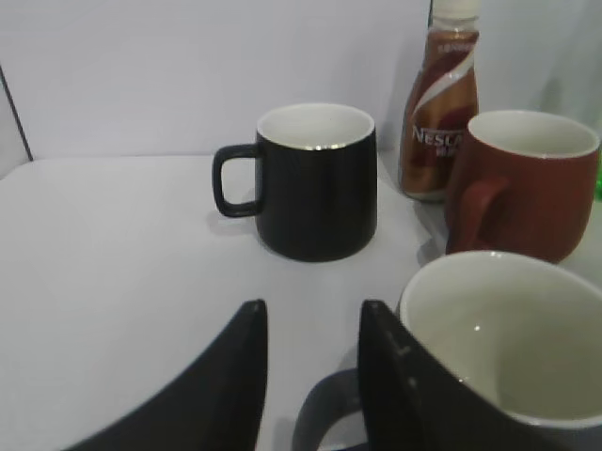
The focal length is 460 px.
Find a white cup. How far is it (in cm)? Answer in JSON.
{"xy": [511, 321], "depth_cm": 19.3}
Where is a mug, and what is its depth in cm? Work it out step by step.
Pixel: (312, 209)
Edge pixels: (213, 182), (376, 182)
Size in the image = 376 - 213 = 163 px
Real size: about 11.1 cm
Distance = focal length * real size / size in the image = 460 * 11.1 / 163 = 31.3 cm
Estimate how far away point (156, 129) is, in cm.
46.0
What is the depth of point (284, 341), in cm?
25.4
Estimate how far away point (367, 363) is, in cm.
10.4
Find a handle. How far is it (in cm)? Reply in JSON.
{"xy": [243, 150], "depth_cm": 30.7}
